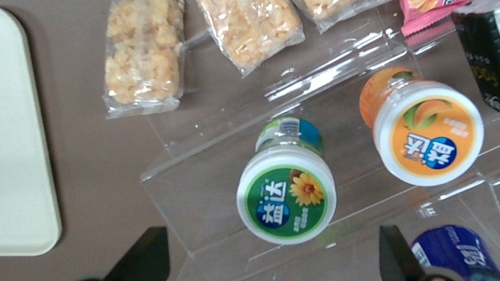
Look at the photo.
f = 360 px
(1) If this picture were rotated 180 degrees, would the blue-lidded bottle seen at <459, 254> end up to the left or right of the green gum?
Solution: left
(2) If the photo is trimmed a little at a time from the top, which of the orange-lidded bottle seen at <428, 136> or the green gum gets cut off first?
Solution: the orange-lidded bottle
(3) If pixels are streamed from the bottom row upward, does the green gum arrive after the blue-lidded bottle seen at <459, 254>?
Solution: yes
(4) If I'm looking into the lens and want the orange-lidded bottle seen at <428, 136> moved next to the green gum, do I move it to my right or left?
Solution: right
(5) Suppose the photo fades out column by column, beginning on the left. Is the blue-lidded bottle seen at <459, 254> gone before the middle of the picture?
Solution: no
